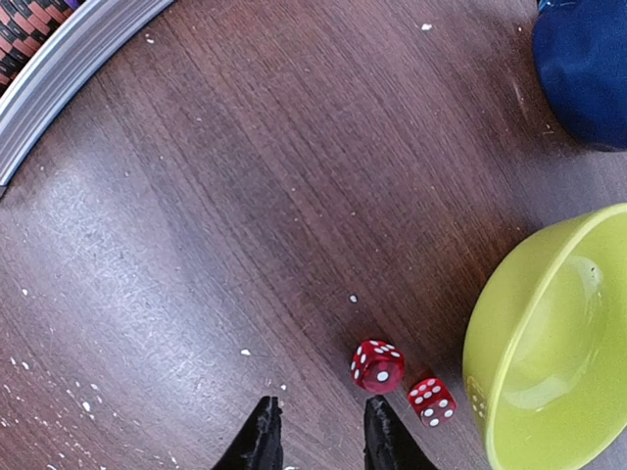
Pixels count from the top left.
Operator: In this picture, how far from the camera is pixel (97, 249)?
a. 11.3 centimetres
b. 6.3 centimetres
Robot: a
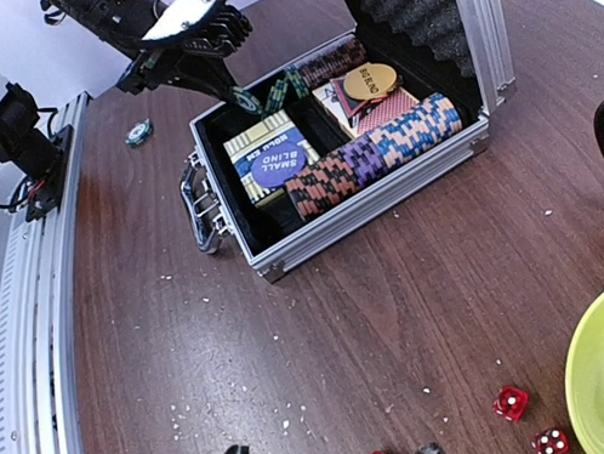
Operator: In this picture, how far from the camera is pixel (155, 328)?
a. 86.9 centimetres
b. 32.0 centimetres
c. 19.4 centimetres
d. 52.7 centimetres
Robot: b
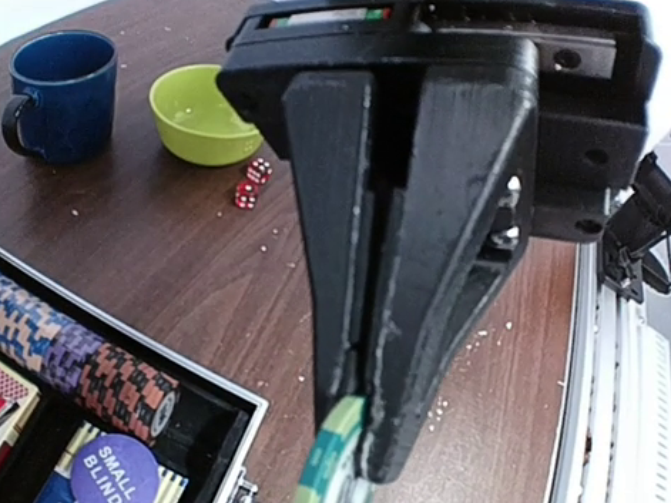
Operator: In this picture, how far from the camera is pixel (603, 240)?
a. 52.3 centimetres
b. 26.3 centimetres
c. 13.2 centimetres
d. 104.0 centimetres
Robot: a
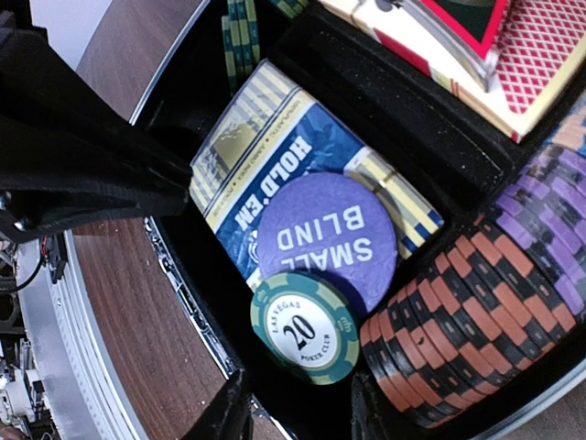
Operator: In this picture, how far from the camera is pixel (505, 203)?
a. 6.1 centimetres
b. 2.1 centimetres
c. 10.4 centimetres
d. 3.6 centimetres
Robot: a
